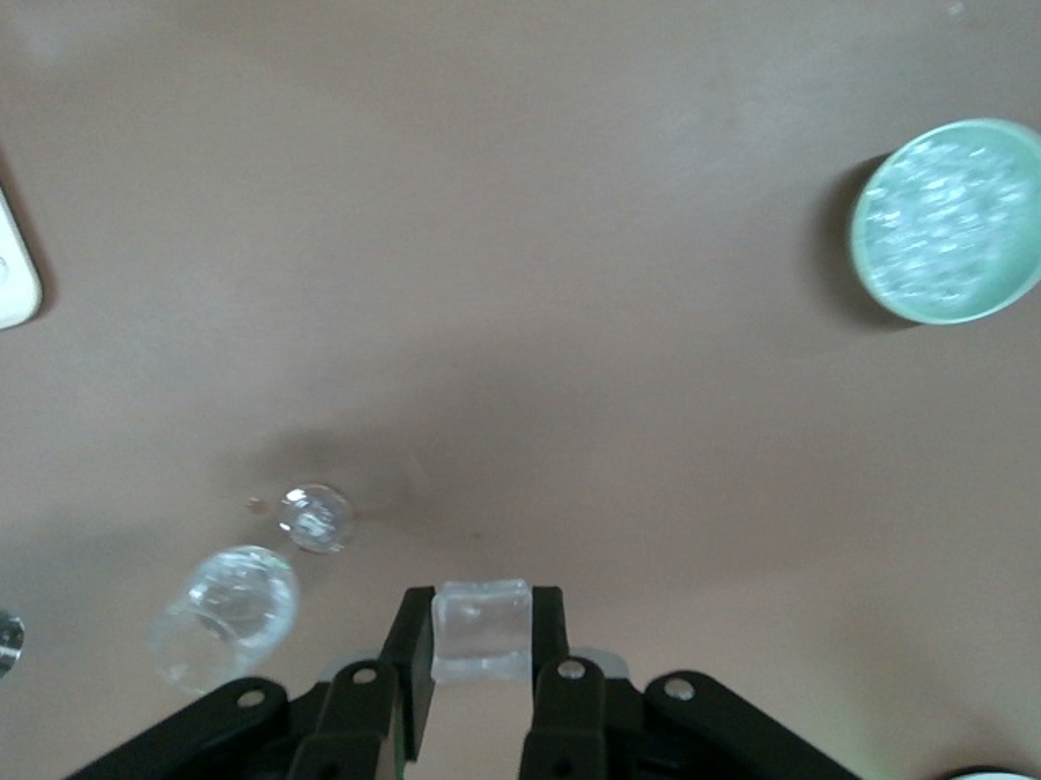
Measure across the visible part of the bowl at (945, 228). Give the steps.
Real size ≈ 13.6 cm
Edge pixels: (945, 125), (945, 324)
Size in pixels = 324 - 125 = 199 px
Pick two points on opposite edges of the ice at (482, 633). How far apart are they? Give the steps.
Real size ≈ 2.2 cm
Edge pixels: (481, 584), (483, 677)
Size in pixels = √((483 - 481)² + (677 - 584)²) = 93 px
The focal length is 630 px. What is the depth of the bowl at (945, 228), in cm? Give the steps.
Depth = focal length × real size / size in pixels = 630 × 13.6 / 199 = 43.1 cm
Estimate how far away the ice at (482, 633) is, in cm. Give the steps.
Depth = focal length × real size / size in pixels = 630 × 2.2 / 93 = 14.9 cm
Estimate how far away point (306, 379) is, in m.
0.551
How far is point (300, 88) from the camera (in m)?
0.492
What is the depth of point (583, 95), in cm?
47.6
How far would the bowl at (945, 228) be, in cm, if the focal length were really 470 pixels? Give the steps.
Depth = focal length × real size / size in pixels = 470 × 13.6 / 199 = 32.1 cm
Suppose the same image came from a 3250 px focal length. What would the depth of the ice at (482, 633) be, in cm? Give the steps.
Depth = focal length × real size / size in pixels = 3250 × 2.2 / 93 = 76.9 cm
